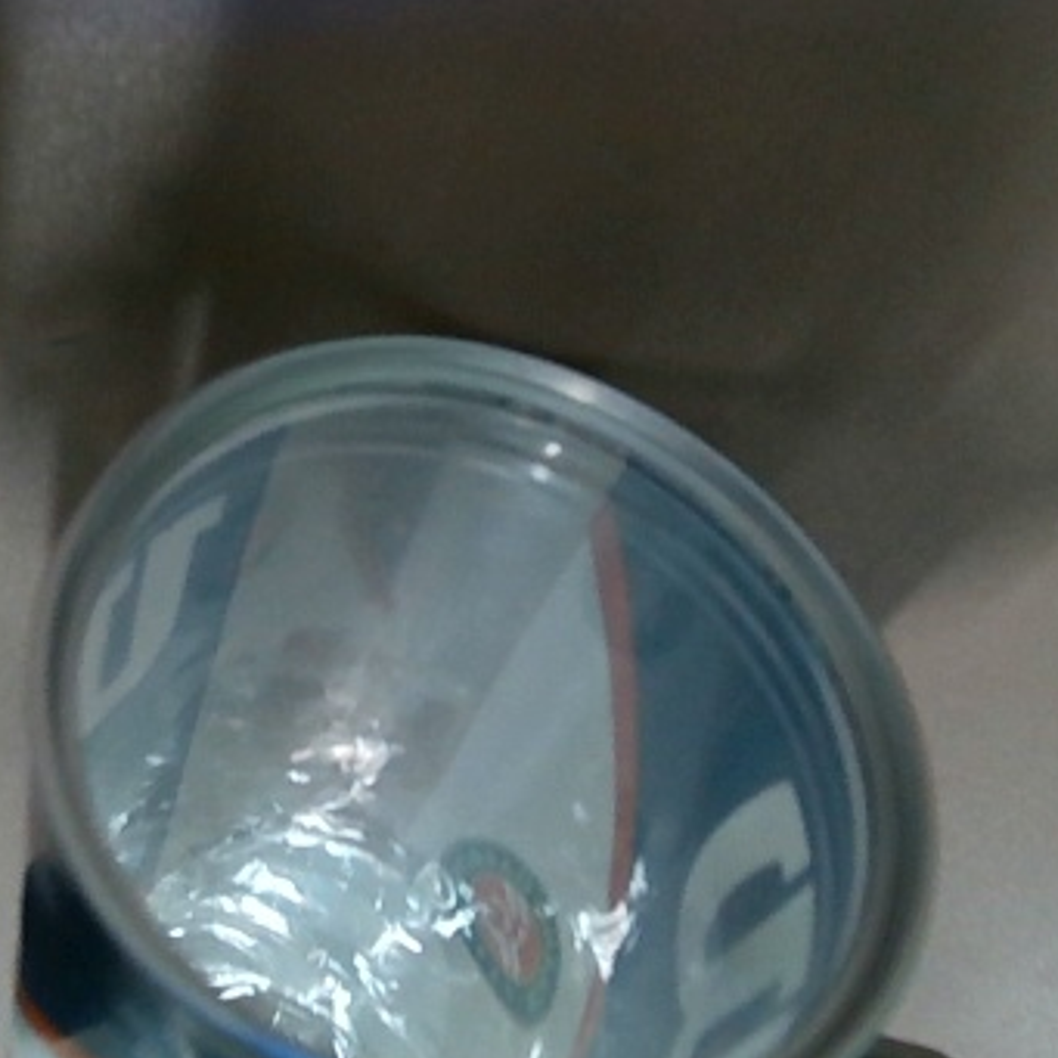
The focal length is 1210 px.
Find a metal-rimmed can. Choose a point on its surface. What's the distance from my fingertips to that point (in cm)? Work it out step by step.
Where the fingertips would meet: at (340, 958), depth ≈ 16.4 cm
Metal-rimmed can: at (479, 876), depth ≈ 15.8 cm
Ahead = object depth - fingertip depth = 15.8 - 16.4 = -0.6 cm
Right of the fingertips ≈ 1.9 cm
Down from the fingertips ≈ -1.3 cm
Straight-line distance = √(ahead² + right² + down²) = √((-0.6)² + 1.9² + (-1.3)²) = 2.4 cm
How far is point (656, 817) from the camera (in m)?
0.143
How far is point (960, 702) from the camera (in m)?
0.157
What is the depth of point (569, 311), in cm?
11.8
